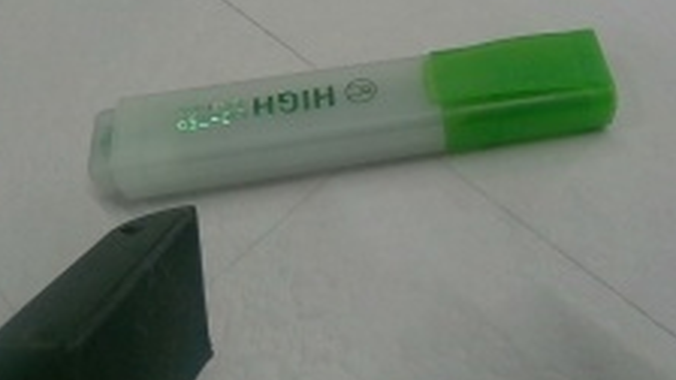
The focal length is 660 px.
- What is the real-world size of the highlighter at its longest?
A) 0.247 m
B) 0.120 m
- B
- How far should the jaws open to grab the highlighter?
A) 0.089 m
B) 0.012 m
C) 0.024 m
D) 0.046 m
- C
- What's the camera's distance to the highlighter?
A) 0.106 m
B) 0.149 m
C) 0.075 m
- B
